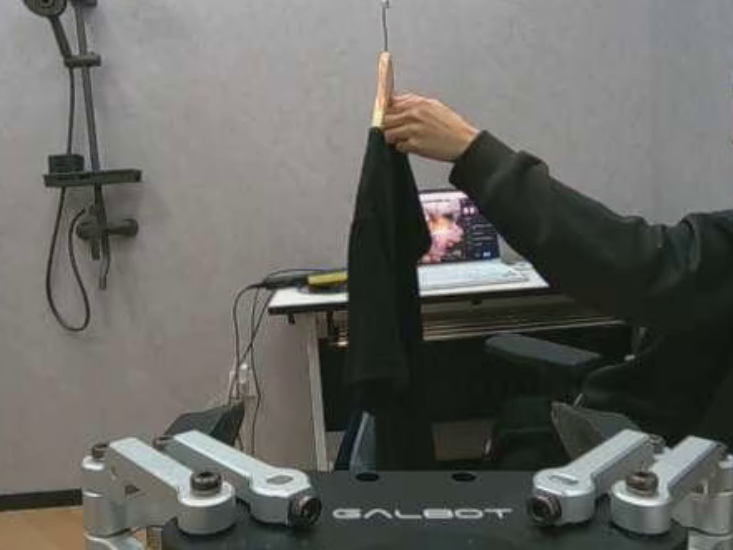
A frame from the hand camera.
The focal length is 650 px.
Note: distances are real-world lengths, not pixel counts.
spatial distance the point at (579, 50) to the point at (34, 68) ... 175 cm
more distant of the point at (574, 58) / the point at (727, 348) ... The point at (574, 58)
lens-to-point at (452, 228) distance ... 196 cm
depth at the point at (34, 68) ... 204 cm
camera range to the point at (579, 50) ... 210 cm
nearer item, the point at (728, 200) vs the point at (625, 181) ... The point at (728, 200)
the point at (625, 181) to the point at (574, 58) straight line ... 44 cm
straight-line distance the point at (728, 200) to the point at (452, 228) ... 75 cm
